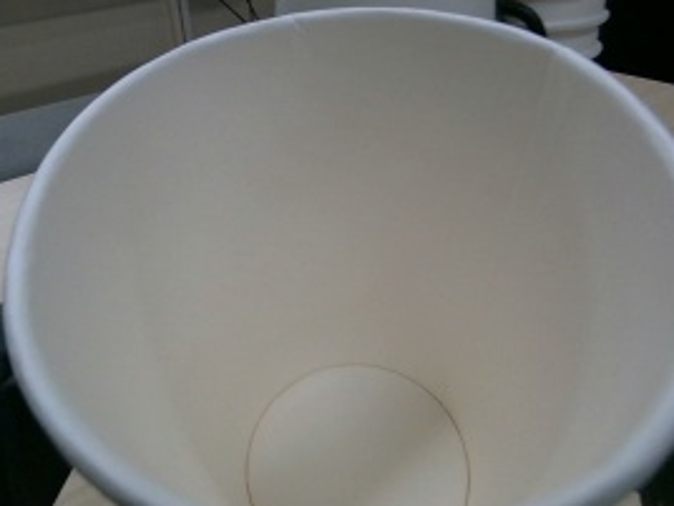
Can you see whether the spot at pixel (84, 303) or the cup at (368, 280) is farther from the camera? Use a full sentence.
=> Of the pair the spot at pixel (84, 303) and the cup at (368, 280), the one farther out is the cup at (368, 280).
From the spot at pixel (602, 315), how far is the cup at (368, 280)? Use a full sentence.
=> Measured point to point, the spot at pixel (602, 315) and the cup at (368, 280) are 55 millimetres apart.
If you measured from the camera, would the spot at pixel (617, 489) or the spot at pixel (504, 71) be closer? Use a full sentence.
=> Of the spot at pixel (504, 71) and the spot at pixel (617, 489), the one nearer the lens is the spot at pixel (617, 489).
